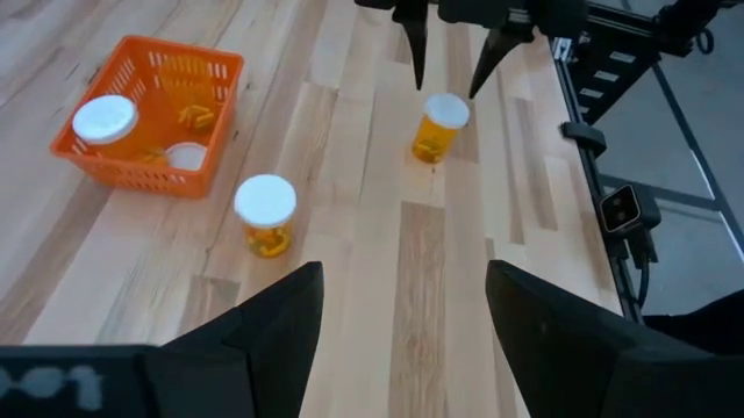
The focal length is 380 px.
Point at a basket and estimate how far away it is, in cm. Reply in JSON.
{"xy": [130, 73], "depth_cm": 36.0}
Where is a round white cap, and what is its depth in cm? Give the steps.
Pixel: (448, 112)
Endpoints: (427, 100), (468, 120)
Size in pixels = √((468 − 427)² + (120 − 100)²) = 46 px
True size ≈ 4.6 cm
Depth = focal length × true size / size in pixels = 380 × 4.6 / 46 = 38.0 cm
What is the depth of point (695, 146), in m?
1.974
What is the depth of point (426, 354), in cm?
31.1
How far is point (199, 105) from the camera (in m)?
0.399
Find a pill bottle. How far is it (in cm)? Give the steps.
Pixel: (264, 195)
Endpoints: (238, 215), (291, 215)
Size in pixels = 291 − 238 = 53 px
True size ≈ 3.7 cm
Depth = focal length × true size / size in pixels = 380 × 3.7 / 53 = 26.5 cm
